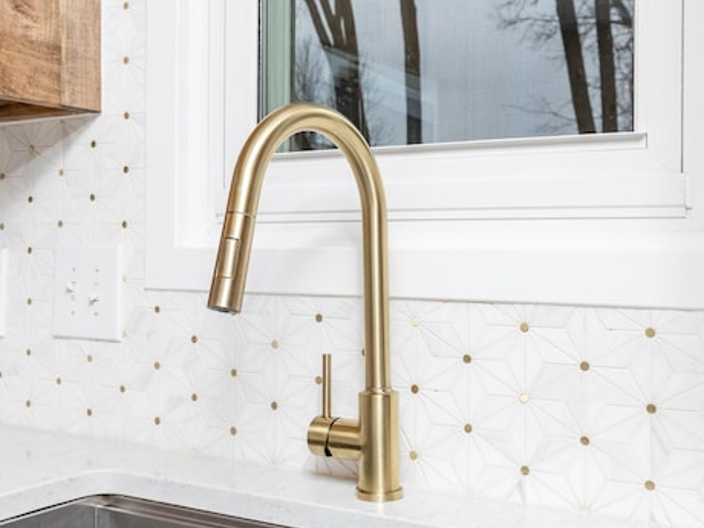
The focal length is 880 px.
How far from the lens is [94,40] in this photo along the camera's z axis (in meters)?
1.21

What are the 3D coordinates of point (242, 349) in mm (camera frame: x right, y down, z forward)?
(-134, 105, 1082)

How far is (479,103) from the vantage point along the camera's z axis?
38.9 inches

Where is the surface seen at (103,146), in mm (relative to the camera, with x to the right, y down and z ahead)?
(-341, -162, 1206)

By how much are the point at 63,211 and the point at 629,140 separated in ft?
2.54

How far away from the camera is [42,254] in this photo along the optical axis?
1.27m

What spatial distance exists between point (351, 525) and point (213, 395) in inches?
12.0

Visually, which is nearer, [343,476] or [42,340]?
[343,476]

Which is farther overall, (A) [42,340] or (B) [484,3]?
(A) [42,340]

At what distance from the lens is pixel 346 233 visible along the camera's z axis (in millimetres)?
1026

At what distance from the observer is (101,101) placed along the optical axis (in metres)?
1.21

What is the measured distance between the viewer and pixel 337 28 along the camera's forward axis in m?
1.09

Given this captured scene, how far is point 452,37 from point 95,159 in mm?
525

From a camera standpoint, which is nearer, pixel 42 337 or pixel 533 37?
pixel 533 37

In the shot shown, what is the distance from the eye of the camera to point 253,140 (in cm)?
82

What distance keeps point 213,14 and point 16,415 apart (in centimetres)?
65

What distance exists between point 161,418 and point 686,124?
0.73 m

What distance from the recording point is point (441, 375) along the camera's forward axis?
0.95m

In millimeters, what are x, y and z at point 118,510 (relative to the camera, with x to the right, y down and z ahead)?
(-268, 283, 1018)

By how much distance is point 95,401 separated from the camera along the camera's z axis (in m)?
1.21

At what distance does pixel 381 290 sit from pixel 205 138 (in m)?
0.39
